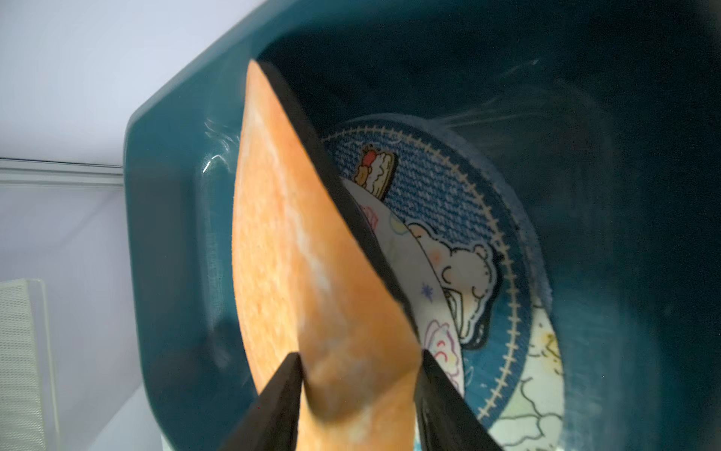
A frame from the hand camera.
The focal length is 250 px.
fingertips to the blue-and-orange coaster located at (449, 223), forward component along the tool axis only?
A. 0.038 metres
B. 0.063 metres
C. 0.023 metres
A. 0.038 metres
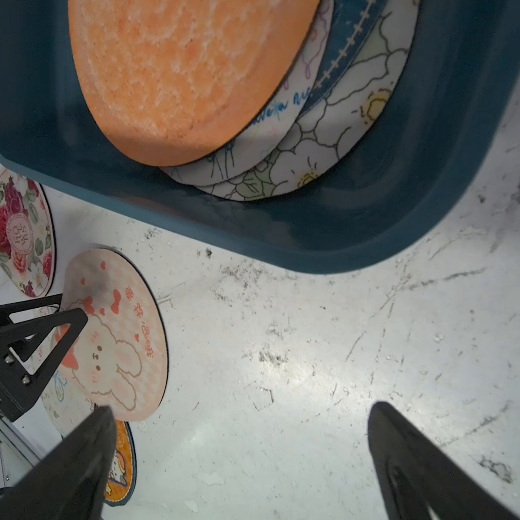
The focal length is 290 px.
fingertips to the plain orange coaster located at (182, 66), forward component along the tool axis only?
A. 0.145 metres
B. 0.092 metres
A. 0.145 metres
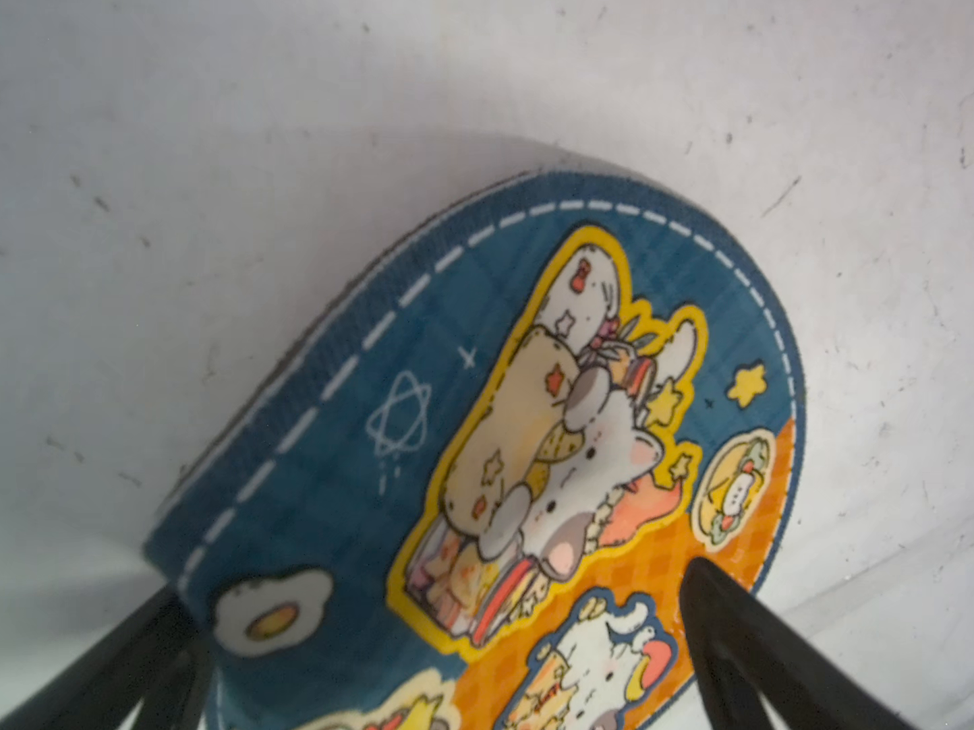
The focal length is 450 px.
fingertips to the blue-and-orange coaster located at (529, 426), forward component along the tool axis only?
0.018 metres
